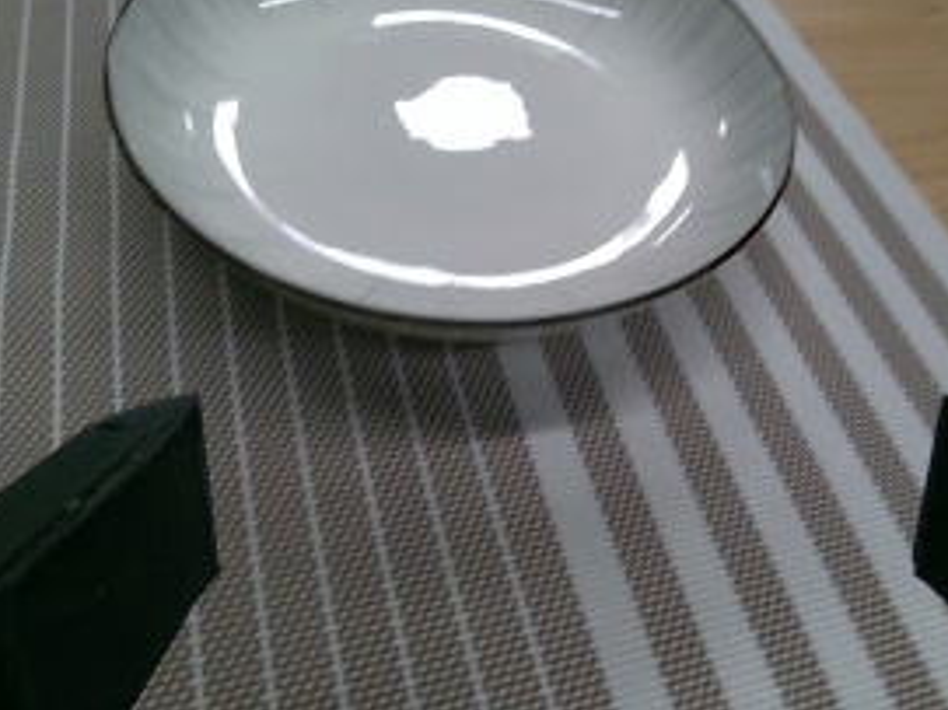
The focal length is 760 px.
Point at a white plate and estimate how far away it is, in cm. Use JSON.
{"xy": [453, 134], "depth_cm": 23.0}
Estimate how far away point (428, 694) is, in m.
0.145
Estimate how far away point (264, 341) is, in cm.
18.4
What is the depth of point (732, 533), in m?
0.170
